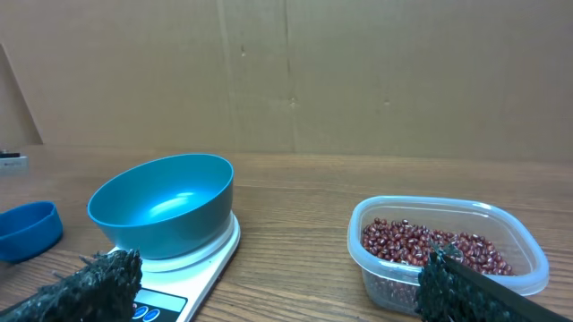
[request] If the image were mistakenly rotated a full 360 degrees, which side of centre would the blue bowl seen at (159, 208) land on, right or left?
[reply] Left.
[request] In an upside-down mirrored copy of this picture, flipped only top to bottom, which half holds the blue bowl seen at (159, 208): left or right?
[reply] Left.
